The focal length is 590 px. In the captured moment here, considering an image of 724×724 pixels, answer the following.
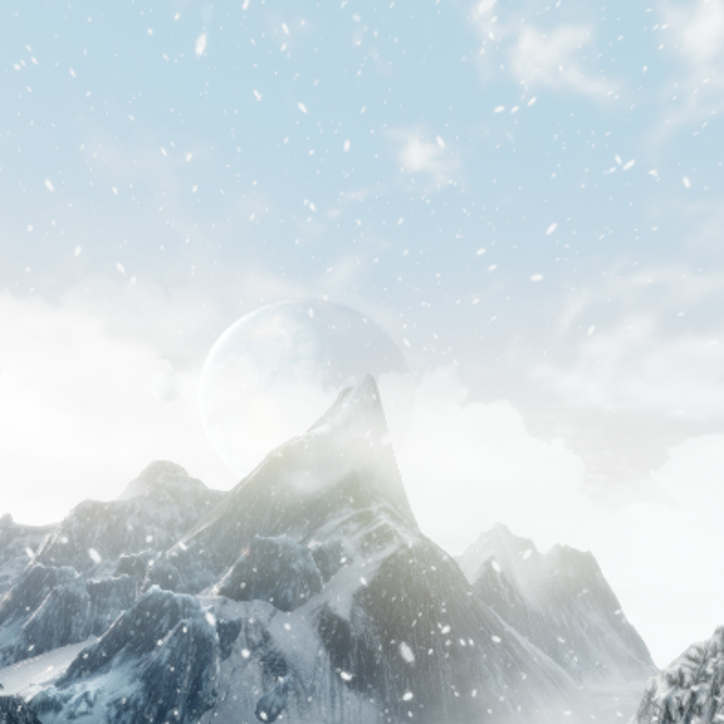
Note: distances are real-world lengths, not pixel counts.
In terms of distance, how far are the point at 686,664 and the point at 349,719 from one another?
727 inches

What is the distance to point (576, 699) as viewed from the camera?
36111 mm

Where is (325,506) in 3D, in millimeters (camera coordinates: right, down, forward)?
(-3365, 13525, 50341)

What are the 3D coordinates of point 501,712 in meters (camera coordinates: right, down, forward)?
(6.83, 17.59, 27.05)

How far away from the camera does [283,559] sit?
114 feet

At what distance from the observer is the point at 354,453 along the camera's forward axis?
184 feet

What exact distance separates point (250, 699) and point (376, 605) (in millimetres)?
9375

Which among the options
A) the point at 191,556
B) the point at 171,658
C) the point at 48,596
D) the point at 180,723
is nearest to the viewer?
the point at 180,723

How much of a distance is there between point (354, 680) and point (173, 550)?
2764 centimetres

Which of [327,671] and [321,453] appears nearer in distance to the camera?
[327,671]

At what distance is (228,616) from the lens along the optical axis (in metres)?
30.6

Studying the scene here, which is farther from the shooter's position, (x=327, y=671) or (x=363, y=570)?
(x=363, y=570)

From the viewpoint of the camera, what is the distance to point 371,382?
69171 millimetres

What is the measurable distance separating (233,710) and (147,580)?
20314 mm

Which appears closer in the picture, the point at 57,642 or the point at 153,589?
the point at 153,589

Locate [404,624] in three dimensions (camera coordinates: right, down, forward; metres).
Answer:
(2.26, 14.82, 30.61)

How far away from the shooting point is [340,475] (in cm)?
5390

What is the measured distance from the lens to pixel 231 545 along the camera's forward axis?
48412 mm

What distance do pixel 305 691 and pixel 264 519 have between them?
2576 cm

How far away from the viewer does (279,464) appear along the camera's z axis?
186 feet

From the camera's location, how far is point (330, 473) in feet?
180

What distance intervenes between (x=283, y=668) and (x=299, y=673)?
89 cm

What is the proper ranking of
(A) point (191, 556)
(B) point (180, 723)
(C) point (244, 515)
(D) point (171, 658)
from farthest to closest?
1. (C) point (244, 515)
2. (A) point (191, 556)
3. (D) point (171, 658)
4. (B) point (180, 723)
